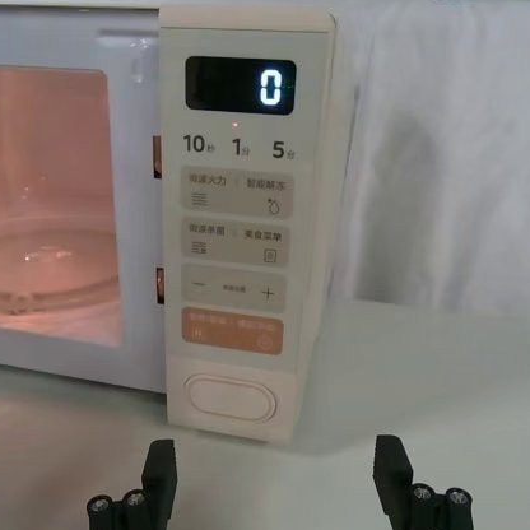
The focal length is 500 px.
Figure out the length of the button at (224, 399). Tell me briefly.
In the real world, the longest dimension of the button at (224, 399) is about 5.6 centimetres.

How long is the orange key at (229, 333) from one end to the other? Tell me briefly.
The longest side of the orange key at (229, 333) is approximately 5.9 centimetres.

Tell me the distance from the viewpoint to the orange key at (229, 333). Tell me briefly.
The camera is separated from the orange key at (229, 333) by 28.5 centimetres.

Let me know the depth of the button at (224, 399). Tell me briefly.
Seen from the camera, the button at (224, 399) lies at a depth of 30.5 centimetres.

